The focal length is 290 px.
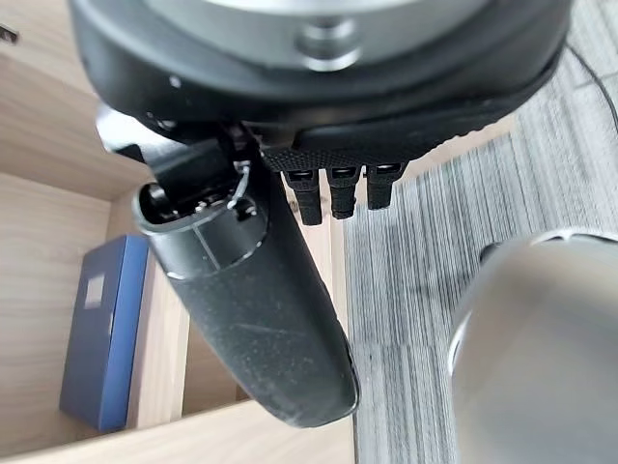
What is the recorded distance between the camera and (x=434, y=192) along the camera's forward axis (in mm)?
658

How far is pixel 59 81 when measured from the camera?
0.309 meters

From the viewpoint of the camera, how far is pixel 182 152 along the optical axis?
0.062 m

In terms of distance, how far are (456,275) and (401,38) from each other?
2.079 ft

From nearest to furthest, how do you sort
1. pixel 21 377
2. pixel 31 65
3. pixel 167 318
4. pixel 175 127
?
pixel 175 127 < pixel 31 65 < pixel 167 318 < pixel 21 377

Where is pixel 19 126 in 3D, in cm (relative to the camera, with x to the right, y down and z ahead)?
(-35.3, -13.9, 35.9)

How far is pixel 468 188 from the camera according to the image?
617 millimetres

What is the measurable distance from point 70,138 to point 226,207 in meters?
0.466

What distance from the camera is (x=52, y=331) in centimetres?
52.6

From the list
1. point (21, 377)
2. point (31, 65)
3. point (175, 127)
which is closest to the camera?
point (175, 127)

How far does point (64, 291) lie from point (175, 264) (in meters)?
0.654

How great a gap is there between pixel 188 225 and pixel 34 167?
581 mm

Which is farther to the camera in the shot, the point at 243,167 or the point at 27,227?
the point at 27,227

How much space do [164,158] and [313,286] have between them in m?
0.046

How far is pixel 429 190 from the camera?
66.4 centimetres

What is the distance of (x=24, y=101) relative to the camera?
321 millimetres

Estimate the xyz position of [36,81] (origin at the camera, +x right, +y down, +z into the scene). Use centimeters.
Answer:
(-28.1, -16.3, 30.3)

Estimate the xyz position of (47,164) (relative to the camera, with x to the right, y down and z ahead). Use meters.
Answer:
(-0.399, -0.115, 0.453)

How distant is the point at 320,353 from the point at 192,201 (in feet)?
0.162

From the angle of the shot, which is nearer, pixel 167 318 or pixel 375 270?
pixel 167 318

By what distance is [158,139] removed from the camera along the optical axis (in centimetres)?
6.2

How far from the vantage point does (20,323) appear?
0.496 meters
